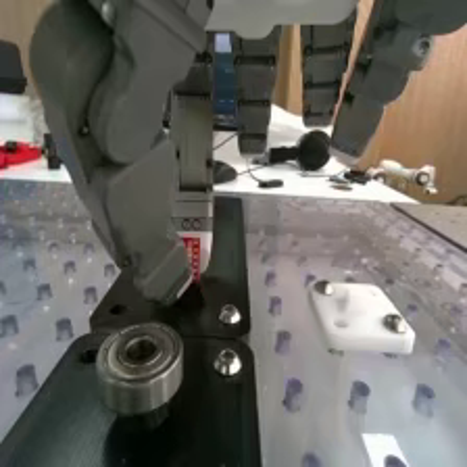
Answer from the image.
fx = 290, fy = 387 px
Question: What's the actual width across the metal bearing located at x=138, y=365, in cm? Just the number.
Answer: 2.3

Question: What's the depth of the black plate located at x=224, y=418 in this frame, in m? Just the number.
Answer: 0.085

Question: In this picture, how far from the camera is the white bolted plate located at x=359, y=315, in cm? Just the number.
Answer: 13.5

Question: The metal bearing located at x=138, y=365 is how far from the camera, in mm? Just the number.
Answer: 77

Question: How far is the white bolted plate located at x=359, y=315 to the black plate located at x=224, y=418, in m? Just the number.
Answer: 0.080

